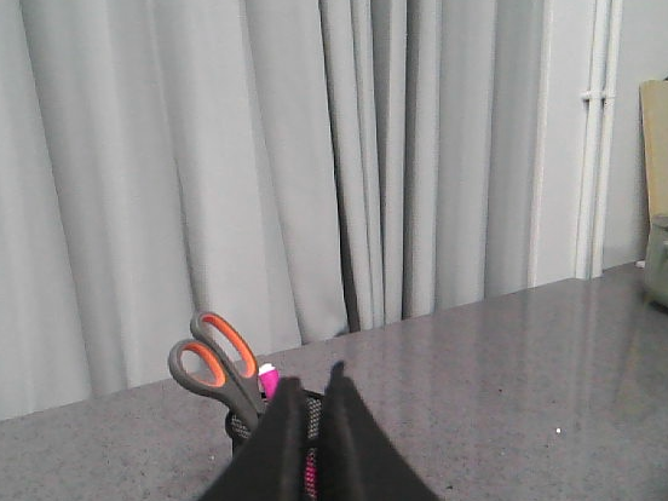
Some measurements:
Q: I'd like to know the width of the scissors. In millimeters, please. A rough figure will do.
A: roughly 71 mm
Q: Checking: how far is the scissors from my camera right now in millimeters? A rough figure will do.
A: roughly 454 mm
